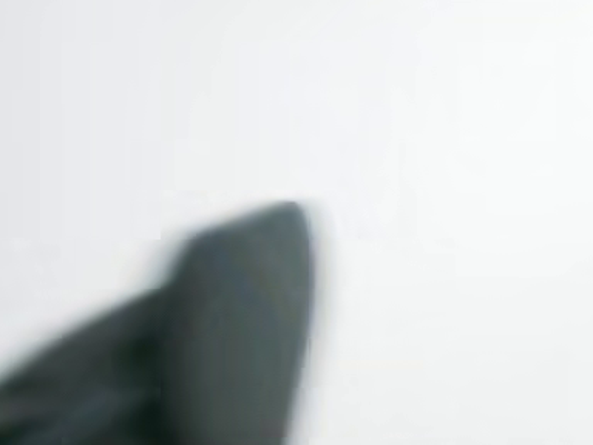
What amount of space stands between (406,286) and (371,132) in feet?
0.143

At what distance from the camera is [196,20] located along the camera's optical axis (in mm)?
268

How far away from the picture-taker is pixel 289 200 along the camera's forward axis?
0.229 metres

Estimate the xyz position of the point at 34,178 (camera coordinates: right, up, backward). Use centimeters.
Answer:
(-7.1, 1.1, -28.2)

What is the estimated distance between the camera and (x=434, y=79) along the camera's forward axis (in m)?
0.216

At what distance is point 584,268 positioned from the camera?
0.177 meters

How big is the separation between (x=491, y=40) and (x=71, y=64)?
13.6 cm

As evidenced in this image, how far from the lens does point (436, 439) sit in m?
0.184

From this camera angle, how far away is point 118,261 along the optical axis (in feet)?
0.831

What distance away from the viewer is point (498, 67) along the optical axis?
20.7 centimetres

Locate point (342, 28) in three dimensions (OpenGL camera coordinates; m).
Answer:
(0.013, 0.051, -0.238)

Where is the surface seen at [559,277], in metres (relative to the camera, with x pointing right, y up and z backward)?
(0.057, -0.011, -0.180)

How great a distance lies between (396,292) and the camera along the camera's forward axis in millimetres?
202

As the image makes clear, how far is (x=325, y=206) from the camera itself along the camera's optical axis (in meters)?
0.222

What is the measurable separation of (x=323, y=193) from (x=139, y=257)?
57 millimetres
